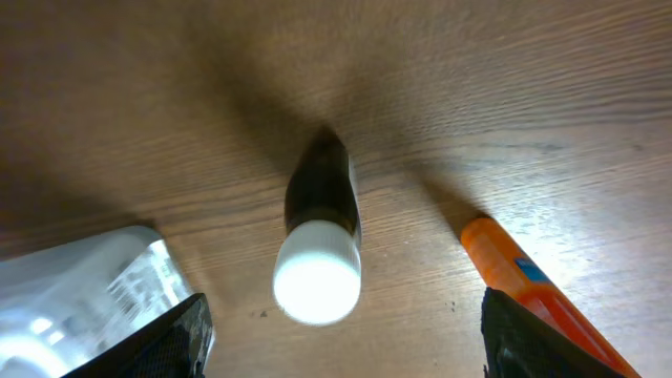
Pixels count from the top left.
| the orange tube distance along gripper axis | 6.5 centimeters |
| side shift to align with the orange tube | 9.0 centimeters right |
